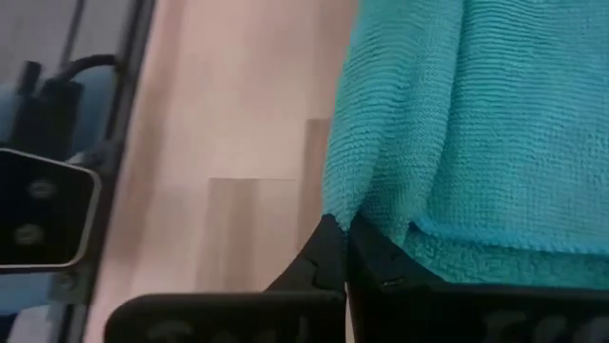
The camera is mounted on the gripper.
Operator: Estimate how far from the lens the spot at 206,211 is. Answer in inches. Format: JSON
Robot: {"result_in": 5.1}
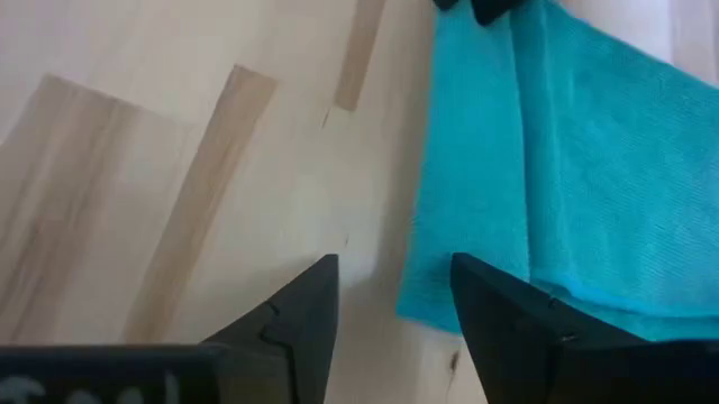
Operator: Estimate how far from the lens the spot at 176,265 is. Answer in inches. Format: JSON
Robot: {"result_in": 4.1}
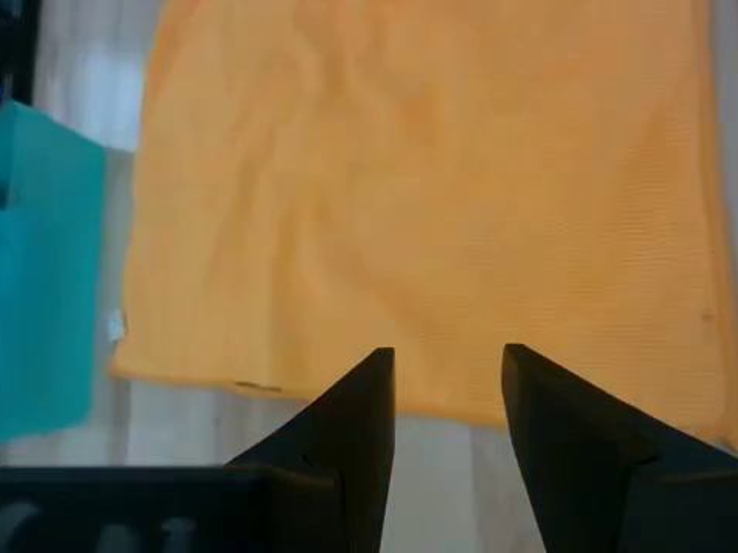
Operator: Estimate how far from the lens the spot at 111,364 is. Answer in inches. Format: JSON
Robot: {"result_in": 14.8}
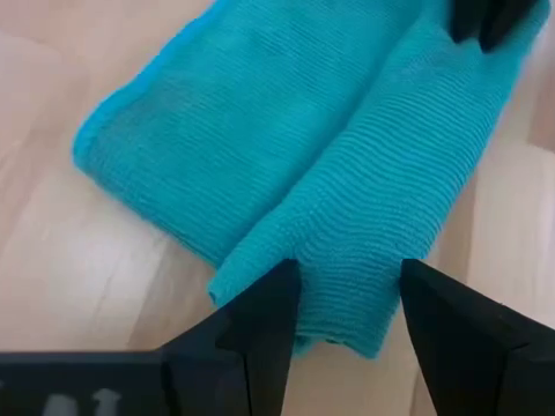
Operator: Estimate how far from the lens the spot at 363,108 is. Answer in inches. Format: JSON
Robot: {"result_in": 5.2}
